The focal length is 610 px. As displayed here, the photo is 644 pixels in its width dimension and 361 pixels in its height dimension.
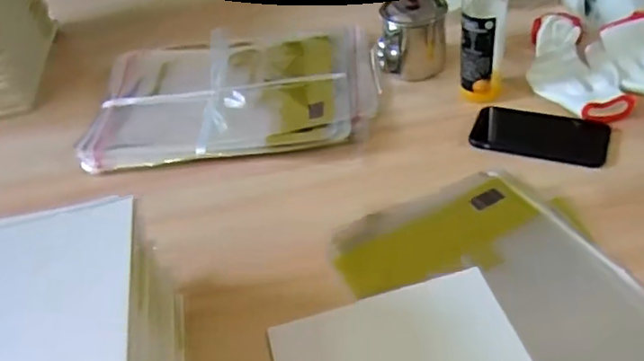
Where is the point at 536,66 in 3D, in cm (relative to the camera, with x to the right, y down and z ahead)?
(27.0, -14.3, 76.1)

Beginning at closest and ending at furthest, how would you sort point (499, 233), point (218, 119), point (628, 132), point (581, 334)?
1. point (581, 334)
2. point (499, 233)
3. point (628, 132)
4. point (218, 119)

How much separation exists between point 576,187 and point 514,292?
0.168m

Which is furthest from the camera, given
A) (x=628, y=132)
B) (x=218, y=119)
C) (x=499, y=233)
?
(x=218, y=119)

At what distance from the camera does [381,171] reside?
0.692 meters

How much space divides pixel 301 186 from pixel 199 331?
20.5 centimetres

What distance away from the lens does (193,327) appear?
56.3 centimetres

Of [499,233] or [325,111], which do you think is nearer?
[499,233]

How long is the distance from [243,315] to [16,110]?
50.1 cm

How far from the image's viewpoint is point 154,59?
92.9cm

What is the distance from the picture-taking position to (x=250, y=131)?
0.748 m

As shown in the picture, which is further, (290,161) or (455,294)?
(290,161)

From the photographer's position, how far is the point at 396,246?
1.992 feet

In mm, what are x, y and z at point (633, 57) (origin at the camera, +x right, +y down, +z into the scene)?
(384, -151, 745)

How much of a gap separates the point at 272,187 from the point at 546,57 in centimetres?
38.3

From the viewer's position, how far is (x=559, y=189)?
2.111ft

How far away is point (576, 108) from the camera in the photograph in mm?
703

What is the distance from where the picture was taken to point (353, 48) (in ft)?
2.856

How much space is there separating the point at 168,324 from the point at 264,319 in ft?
0.293

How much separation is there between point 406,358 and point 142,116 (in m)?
0.482

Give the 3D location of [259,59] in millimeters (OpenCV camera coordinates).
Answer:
(-89, -172, 860)

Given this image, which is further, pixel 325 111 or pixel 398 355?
pixel 325 111

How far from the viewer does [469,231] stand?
1.995 feet
